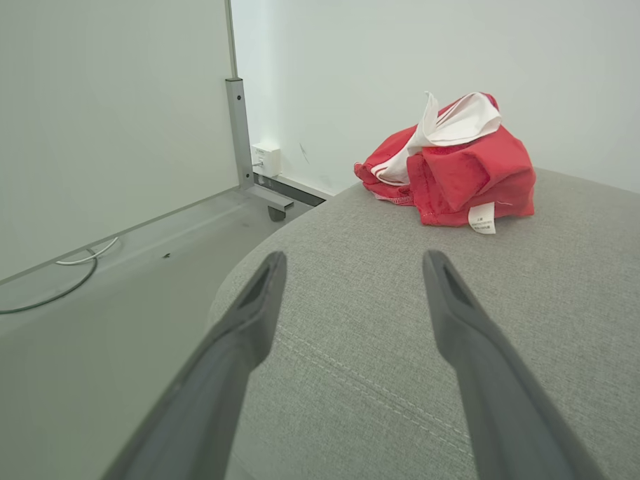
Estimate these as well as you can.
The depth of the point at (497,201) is 305 mm.
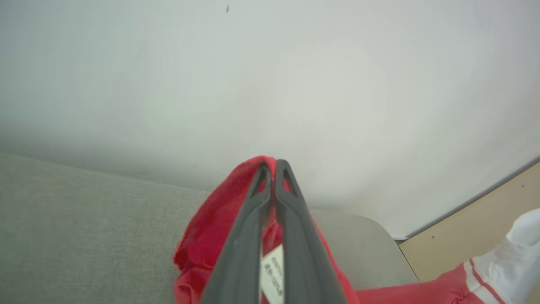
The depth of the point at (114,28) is 262 mm.
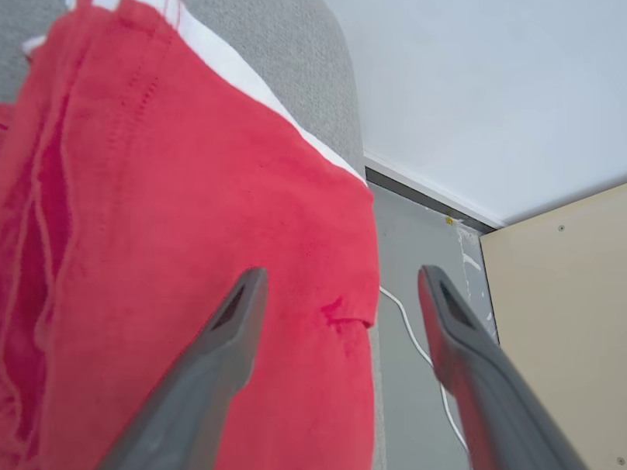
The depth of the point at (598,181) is 669 mm.
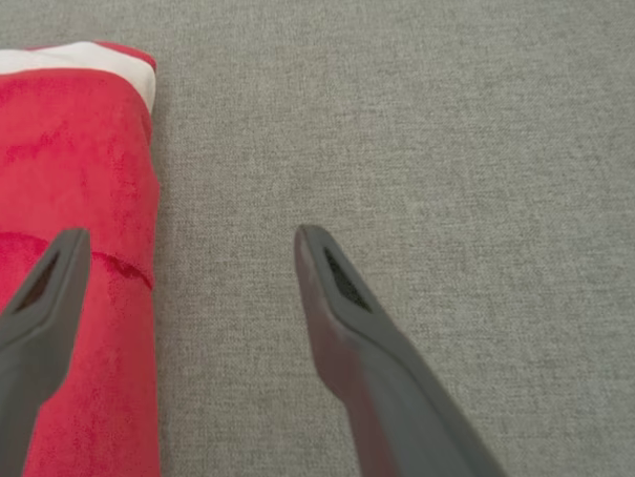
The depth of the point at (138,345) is 143 mm.
